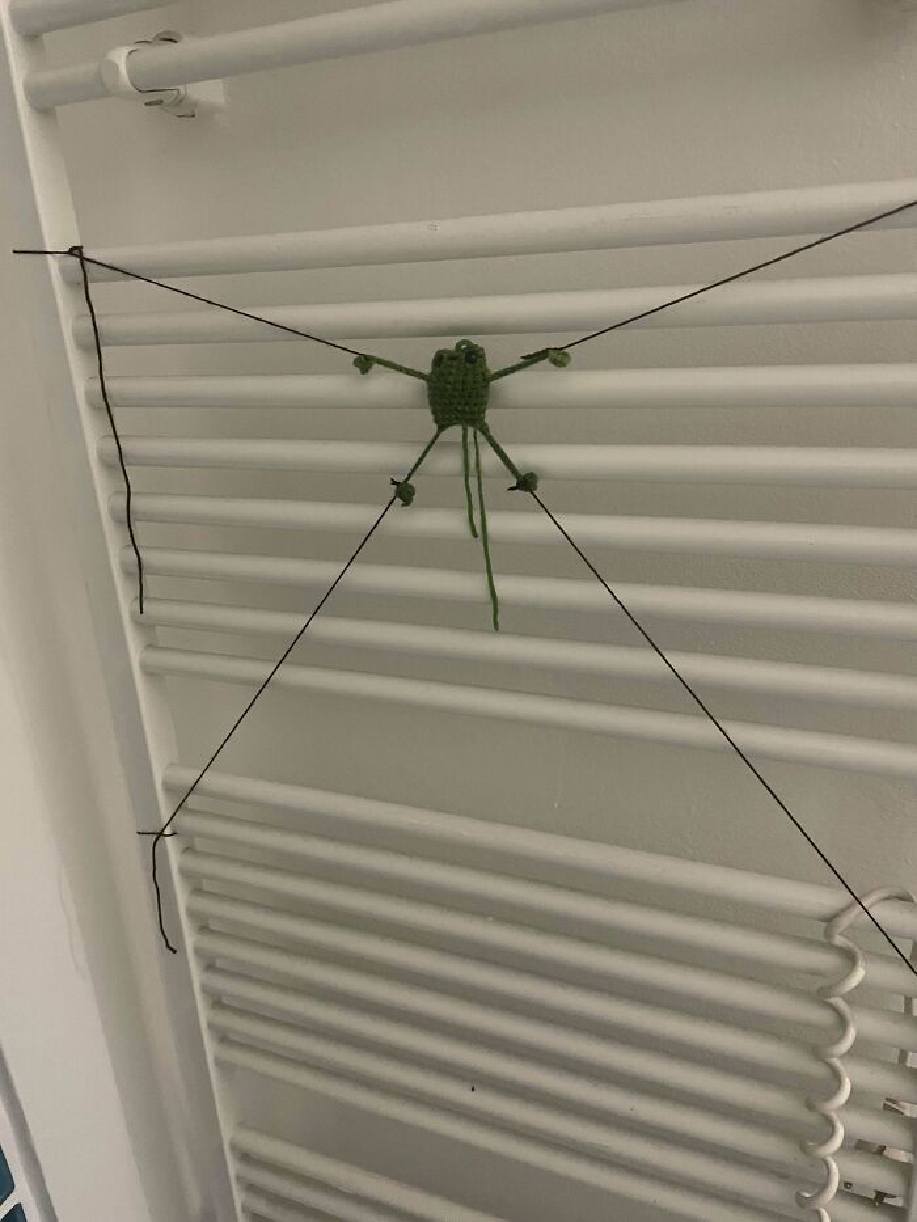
How long is the green yarn leg at pixel <485, 536> in actual size (m)? No need to be exact. Leave out the unit.
Answer: 0.11
Before I do anything, I need to know how wide the crocheted green spider is. Measure in m. No need to be exact. Leave out the unit.
Answer: 0.11
dist the crocheted green spider at pixel <469, 415> to the green yarn leg at pixel <485, 536> (m)? No need to be exact. Leave out the unit.
Answer: 0.06
